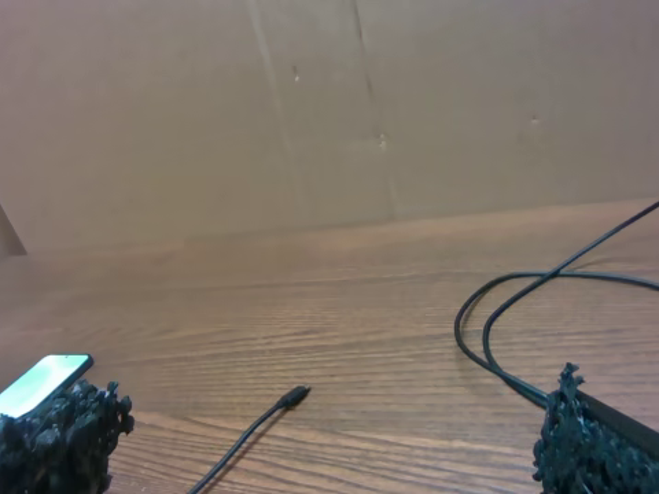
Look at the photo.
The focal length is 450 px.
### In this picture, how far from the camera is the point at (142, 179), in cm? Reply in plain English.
Measured from the camera, the point at (142, 179) is 76.7 cm away.

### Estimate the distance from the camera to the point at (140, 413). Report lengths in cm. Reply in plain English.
The point at (140, 413) appears at a camera distance of 40.1 cm.

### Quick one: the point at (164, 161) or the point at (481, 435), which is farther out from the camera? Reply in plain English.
Of the point at (481, 435) and the point at (164, 161), the one with the larger depth is the point at (164, 161).

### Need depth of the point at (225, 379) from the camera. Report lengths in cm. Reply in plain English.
The point at (225, 379) is at a depth of 41.5 cm.

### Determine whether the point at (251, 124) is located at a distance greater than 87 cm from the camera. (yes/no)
No

